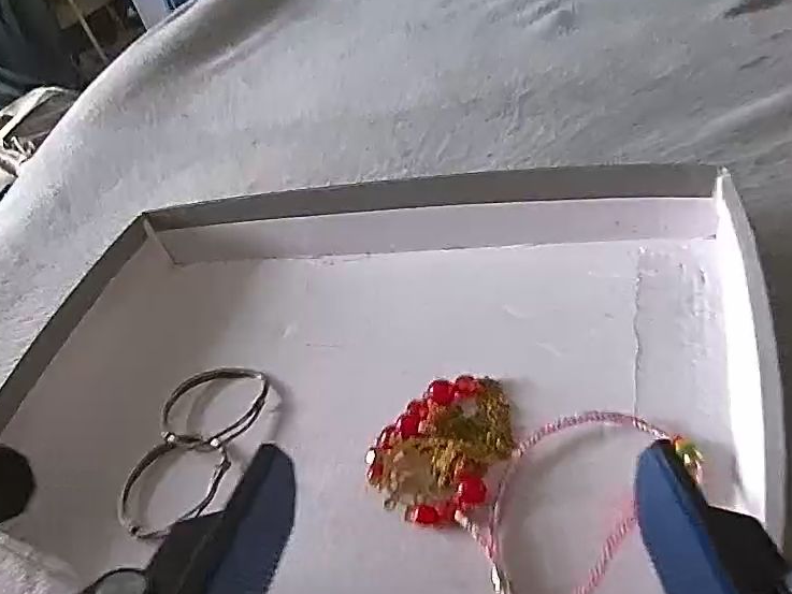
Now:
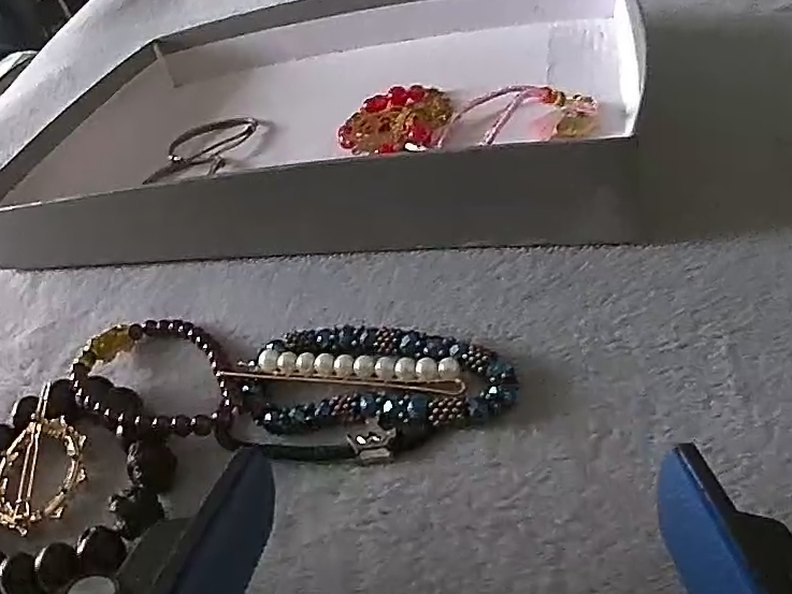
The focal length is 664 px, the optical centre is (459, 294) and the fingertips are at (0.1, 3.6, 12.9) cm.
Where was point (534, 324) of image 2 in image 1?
out of view
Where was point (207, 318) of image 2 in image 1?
out of view
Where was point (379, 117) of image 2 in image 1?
[419, 445]
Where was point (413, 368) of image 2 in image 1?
out of view
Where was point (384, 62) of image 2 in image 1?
[424, 290]
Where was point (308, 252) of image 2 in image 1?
out of view
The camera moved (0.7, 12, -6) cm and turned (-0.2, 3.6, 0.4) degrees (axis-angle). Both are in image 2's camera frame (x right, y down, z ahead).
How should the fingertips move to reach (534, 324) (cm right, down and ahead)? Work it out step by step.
Match in image 1: out of view, so can't triangulate
Depth by eye ≈ 17.9 cm
Right of the camera = (x - centre x) * depth / focal length = (534 - 459) * 17.9 / 664 = 2.0 cm
Down from the camera = (y - centre y) * depth / focal length = (324 - 294) * 17.9 / 664 = 0.8 cm
Offset = (right, down, depth) - fingertips = (2.0, 0.8, 17.9) - (0.1, 3.6, 12.9) = (1.9, -2.8, 5.0) cm
If I closed now, would that point be between the fingertips? no
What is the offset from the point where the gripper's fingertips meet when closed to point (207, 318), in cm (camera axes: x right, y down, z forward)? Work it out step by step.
Match in image 1: out of view, so can't triangulate
Depth by eye ≈ 21.0 cm
Right of the camera ≈ -8.4 cm
Down from the camera ≈ 0.8 cm
Offset = (right, down, depth) - fingertips = (-8.4, 0.8, 21.0) - (0.1, 3.6, 12.9) = (-8.5, -2.8, 8.1) cm
If I closed now, would that point be between the fingertips? no
